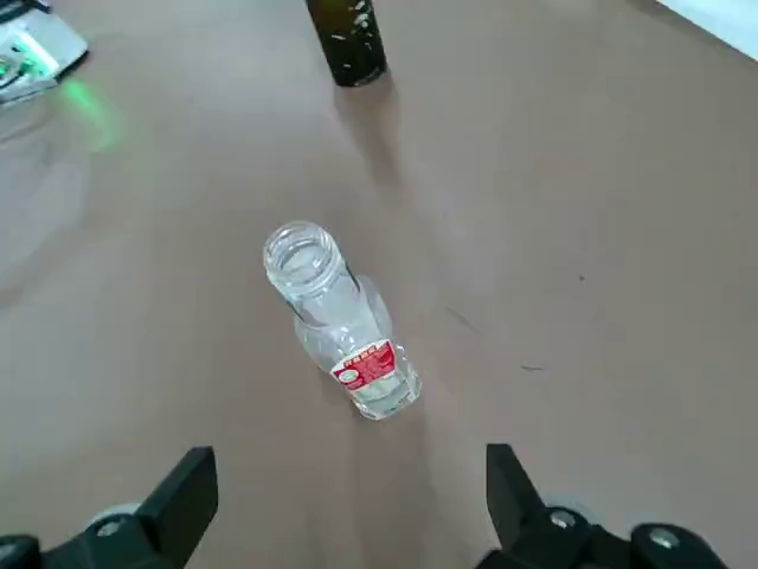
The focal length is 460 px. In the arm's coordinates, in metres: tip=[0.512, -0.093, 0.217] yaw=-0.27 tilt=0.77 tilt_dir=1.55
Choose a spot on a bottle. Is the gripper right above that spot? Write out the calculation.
Bottle: pixel (344, 325)
Spot straight below the gripper: (442, 534)
Offset right in the image ≈ -0.032 m
Offset up in the image ≈ 0.096 m
Image right, in the arm's axes = (cos(yaw), sin(yaw)) = (cos(-0.27), sin(-0.27)) = (0.964, -0.267)
Image up, in the arm's axes = (-sin(yaw), cos(yaw)) = (0.267, 0.964)
Move = offset right · image right + offset up · image up = -0.032 · (0.964, -0.267) + 0.096 · (0.267, 0.964) = (-0.005, 0.101) m
Target = tip + move = (0.512, -0.093) + (-0.005, 0.101) = (0.507, 0.008) m
Distance to move = √((-0.005)² + 0.101²) = 0.101 m
Lined up (within 0.02 m)? 0.101 ≥ 0.02, so no
